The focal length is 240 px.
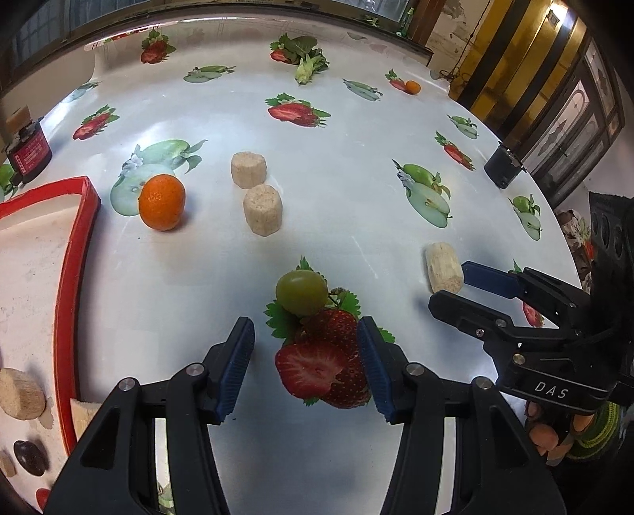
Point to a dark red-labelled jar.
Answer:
(29, 152)

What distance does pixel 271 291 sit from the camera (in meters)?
0.144

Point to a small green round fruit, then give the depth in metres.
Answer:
(302, 291), 0.126 metres

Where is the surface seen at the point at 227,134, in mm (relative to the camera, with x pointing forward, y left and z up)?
(207, 75, 122)

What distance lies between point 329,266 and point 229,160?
124 mm

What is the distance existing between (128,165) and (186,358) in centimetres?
17.8

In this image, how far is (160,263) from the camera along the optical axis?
136 millimetres

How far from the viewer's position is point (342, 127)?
25.4 cm

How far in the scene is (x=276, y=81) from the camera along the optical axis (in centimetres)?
29.8

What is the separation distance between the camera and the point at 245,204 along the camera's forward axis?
142 mm

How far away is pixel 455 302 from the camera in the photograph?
0.120 meters

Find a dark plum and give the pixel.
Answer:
[29,457]

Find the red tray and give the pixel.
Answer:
(76, 254)

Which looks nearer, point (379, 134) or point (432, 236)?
point (432, 236)

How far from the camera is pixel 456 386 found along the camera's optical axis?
0.068 m

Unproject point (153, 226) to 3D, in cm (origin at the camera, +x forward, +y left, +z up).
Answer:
(13.2, 9.5, 2.1)

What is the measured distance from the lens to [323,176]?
0.203m

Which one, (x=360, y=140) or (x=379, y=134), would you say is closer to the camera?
(x=360, y=140)

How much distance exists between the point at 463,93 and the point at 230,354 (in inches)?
64.27

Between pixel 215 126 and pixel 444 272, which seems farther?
pixel 215 126

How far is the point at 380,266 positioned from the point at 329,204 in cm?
6.2

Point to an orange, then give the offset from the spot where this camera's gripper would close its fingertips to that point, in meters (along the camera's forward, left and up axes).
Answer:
[161,202], offset (-0.006, 0.085, 0.069)
